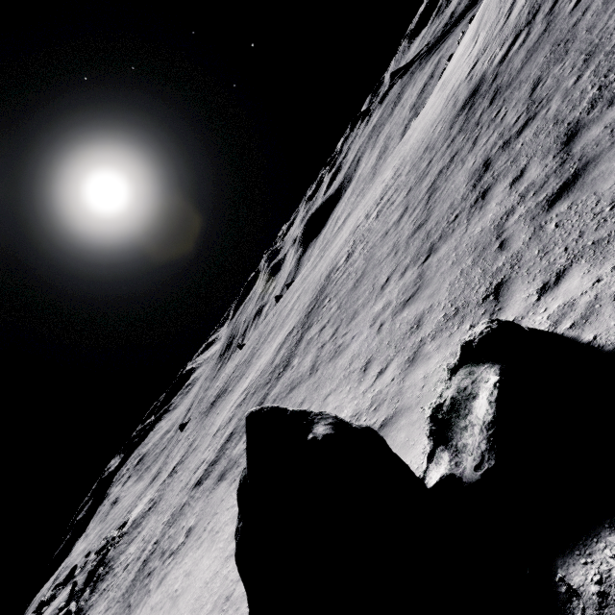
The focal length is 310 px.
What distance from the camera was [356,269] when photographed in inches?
645

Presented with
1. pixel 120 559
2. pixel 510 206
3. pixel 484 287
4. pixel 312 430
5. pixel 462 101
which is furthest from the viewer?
pixel 120 559

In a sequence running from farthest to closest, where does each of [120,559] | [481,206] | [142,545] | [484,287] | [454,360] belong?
1. [120,559]
2. [142,545]
3. [481,206]
4. [484,287]
5. [454,360]

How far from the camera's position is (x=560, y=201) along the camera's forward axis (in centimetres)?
579

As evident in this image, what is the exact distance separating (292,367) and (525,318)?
1291 centimetres

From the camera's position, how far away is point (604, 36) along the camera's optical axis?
738 cm

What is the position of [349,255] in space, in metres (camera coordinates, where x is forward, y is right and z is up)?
(20.28, 2.76, 3.45)

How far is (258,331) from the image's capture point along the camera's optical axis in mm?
45625

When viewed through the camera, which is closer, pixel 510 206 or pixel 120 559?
pixel 510 206

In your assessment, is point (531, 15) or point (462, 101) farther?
point (462, 101)

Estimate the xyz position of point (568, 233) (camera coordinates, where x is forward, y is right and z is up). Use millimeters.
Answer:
(5184, 4398, 1239)

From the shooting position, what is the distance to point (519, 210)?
6.75 meters

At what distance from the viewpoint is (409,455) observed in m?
4.97

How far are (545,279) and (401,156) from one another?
21.9m

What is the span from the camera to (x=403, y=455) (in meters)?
5.13

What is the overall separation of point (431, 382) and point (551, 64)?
10380mm

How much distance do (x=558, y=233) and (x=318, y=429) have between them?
5.36 metres

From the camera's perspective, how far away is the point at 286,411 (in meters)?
4.19

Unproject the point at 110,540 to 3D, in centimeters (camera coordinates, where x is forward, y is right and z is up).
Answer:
(3338, -2143, -2529)

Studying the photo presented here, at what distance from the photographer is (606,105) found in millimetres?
6137

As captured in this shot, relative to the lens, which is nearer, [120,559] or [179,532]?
[179,532]

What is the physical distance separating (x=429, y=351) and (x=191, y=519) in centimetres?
1527

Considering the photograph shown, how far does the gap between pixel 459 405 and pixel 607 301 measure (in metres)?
2.20
